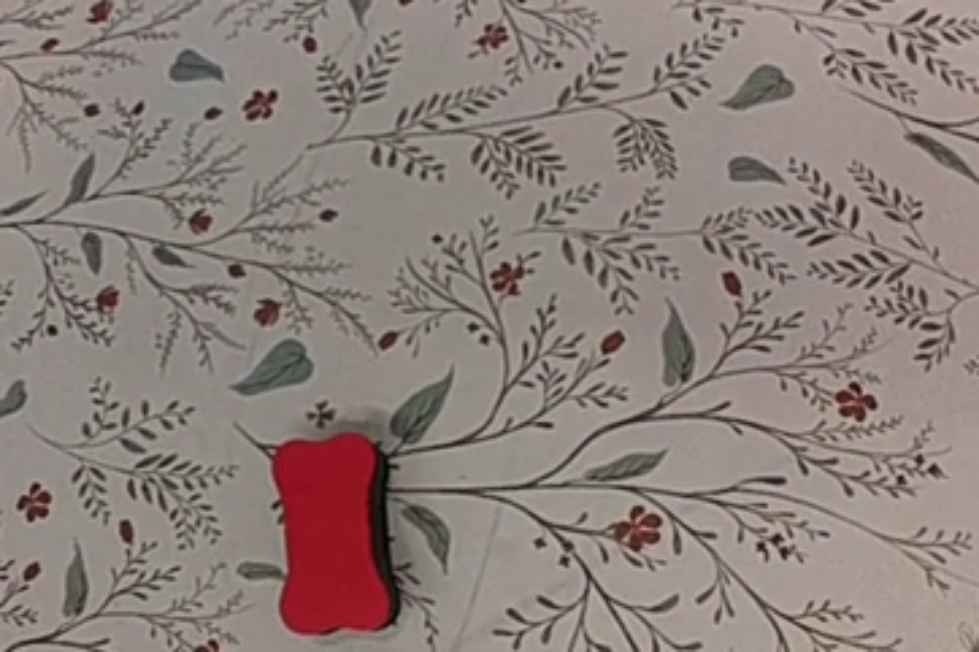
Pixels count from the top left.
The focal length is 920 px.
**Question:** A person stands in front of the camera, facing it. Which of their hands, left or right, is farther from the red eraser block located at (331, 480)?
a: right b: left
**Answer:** b

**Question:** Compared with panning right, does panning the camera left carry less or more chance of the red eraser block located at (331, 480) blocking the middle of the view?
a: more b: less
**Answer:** a

